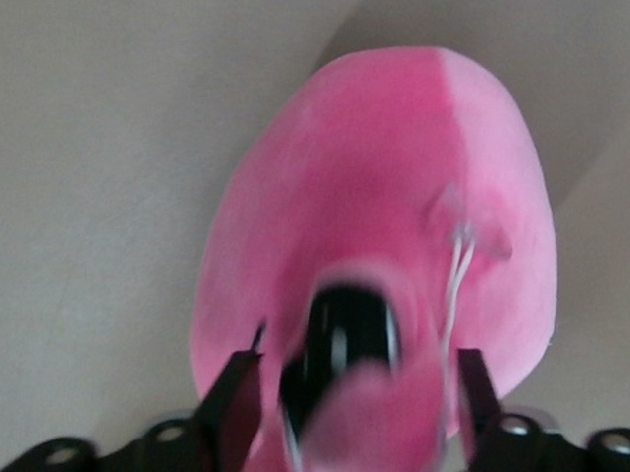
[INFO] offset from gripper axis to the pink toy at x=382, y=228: right 0.7 cm, up 4.2 cm
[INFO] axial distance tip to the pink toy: 1.2 cm
